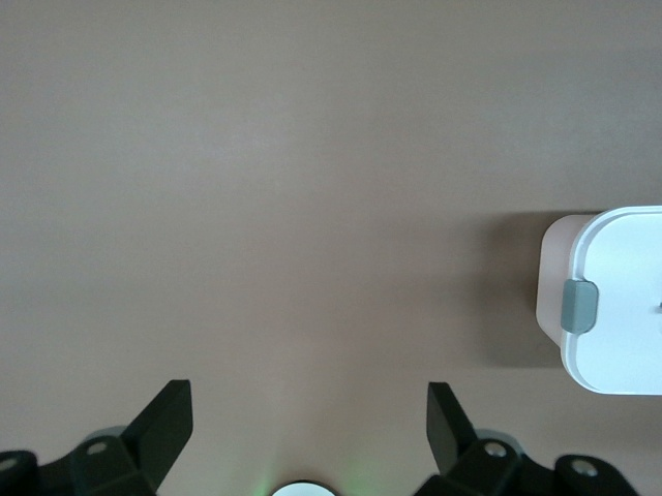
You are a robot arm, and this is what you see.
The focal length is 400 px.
### Which would the camera see as farther away: the spot at pixel <575, 377> or the spot at pixel <644, 155>? Use a full sentence.
Comparing the spot at pixel <644, 155> and the spot at pixel <575, 377>, the more distant object is the spot at pixel <644, 155>.

### What's the 3D distance the spot at pixel <444, 133> to the spot at pixel <34, 146>? No need to be exact. Use a full sentence.
The segment joining the spot at pixel <444, 133> and the spot at pixel <34, 146> has a length of 63 cm.

### Is the spot at pixel <444, 133> out past 30 cm from the camera? Yes or no?
Yes

